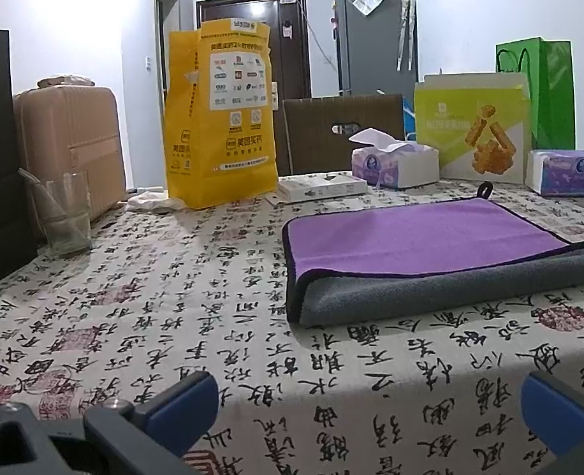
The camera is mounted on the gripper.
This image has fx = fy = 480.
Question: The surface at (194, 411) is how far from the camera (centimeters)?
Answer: 12.6 cm

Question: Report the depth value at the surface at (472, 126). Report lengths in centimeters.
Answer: 78.0 cm

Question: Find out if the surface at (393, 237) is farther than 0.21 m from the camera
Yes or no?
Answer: Yes

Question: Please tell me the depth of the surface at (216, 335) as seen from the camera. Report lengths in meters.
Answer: 0.344 m

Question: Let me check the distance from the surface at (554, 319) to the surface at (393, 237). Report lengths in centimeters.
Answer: 23.5 cm

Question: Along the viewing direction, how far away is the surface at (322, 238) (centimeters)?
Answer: 52.9 cm

